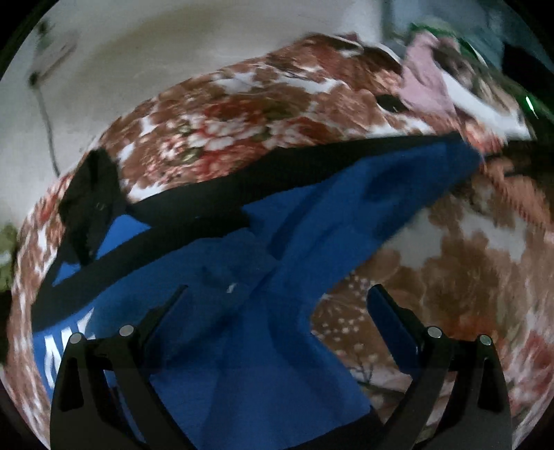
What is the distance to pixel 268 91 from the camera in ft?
1.53

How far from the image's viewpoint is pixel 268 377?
0.15 metres

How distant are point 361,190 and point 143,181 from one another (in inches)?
16.37

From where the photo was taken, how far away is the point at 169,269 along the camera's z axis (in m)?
0.21

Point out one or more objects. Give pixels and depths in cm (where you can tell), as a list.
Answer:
- floral bedspread [242, 114]: 43.0 cm
- pale wall [139, 69]
- large blue garment [242, 277]: 19.7 cm
- black band [277, 177]

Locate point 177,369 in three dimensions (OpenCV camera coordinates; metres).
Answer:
(-0.102, 0.142, 0.158)

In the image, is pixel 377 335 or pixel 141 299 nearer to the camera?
pixel 377 335

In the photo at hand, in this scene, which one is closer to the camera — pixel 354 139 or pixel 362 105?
pixel 354 139

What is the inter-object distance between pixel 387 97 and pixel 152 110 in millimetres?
646

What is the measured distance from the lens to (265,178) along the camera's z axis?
0.29 m

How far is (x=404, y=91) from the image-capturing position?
0.44 meters

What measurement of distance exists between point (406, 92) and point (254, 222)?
573 mm

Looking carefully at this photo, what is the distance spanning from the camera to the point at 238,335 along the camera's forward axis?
177mm

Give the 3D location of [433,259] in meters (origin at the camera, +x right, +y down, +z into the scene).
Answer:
(0.187, 0.039, 0.206)

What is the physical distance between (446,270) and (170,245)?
336mm

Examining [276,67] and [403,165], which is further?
[276,67]

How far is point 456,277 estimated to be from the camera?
7.34 inches

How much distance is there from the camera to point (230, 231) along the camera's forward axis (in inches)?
9.21
